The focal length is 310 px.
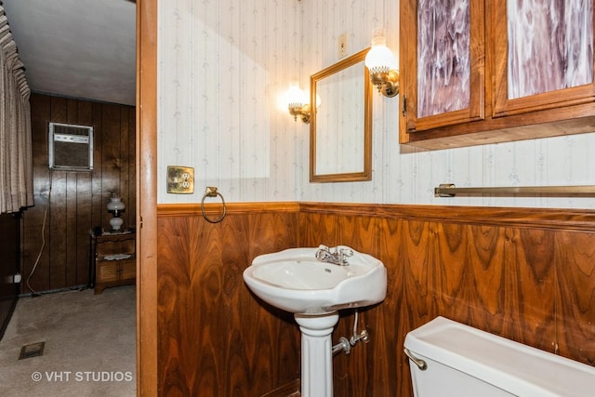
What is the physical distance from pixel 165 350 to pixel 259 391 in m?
0.61

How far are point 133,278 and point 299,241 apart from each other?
2761 mm

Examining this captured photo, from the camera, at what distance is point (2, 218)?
8.76 feet

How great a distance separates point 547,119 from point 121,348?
111 inches

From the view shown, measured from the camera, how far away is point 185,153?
4.69 ft

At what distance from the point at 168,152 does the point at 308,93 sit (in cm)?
89

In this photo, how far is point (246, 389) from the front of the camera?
1.62m

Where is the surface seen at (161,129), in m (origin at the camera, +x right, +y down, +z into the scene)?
(-0.61, -0.31, 1.37)

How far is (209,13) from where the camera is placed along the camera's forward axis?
4.91 feet

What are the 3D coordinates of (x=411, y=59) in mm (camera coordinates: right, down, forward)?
(386, -473, 1040)

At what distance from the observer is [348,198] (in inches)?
63.1

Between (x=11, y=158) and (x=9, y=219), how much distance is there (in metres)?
0.94

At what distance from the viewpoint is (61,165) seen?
3.60 metres

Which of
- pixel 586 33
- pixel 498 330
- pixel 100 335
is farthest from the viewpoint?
pixel 100 335

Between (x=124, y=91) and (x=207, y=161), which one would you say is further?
(x=124, y=91)

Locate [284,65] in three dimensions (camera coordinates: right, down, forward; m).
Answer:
(-0.08, -0.78, 1.80)

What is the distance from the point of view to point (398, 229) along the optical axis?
135 cm

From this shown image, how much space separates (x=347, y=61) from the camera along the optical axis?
1580 millimetres

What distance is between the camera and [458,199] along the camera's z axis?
1160 millimetres

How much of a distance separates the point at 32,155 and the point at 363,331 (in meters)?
3.98

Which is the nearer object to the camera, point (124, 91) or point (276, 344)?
point (276, 344)

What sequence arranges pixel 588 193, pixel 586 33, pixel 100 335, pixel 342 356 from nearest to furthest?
pixel 586 33, pixel 588 193, pixel 342 356, pixel 100 335
